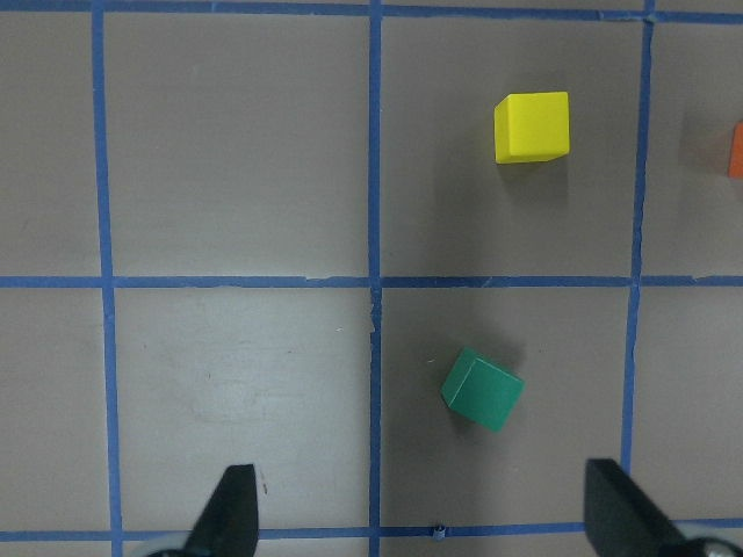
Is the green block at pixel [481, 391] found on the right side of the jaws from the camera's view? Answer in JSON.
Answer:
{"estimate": true}
